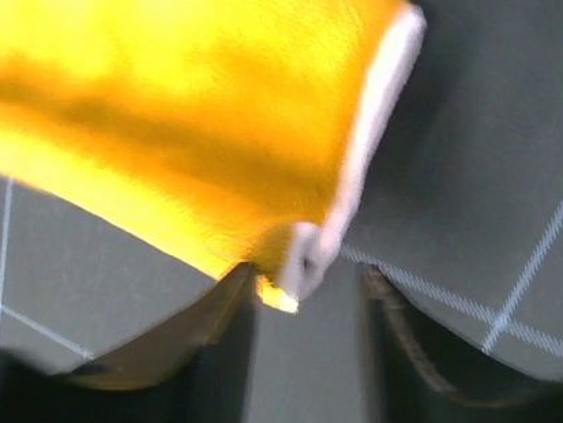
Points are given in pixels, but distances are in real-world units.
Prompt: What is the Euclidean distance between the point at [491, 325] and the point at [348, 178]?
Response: about 0.078 metres

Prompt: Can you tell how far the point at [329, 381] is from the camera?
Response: about 0.216 metres

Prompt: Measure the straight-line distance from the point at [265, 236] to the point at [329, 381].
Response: about 0.094 metres

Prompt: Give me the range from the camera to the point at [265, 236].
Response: about 0.150 metres

